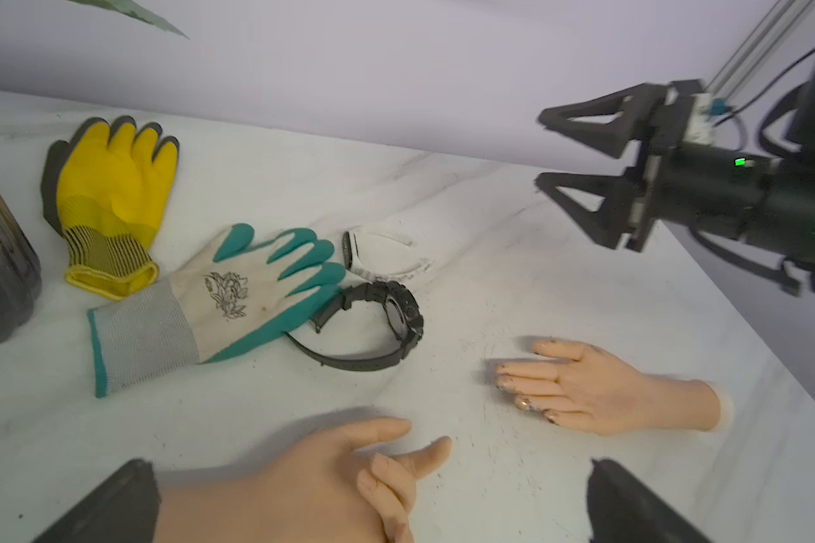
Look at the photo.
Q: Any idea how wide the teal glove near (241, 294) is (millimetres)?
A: 92 mm.
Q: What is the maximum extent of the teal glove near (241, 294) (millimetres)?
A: 217 mm.
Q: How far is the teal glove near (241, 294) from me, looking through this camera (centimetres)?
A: 38.4 cm.
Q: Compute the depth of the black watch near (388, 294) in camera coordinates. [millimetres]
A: 407 mm.
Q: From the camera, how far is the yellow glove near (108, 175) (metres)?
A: 0.413 m.
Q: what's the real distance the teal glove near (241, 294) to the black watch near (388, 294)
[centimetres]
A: 13.2 cm.
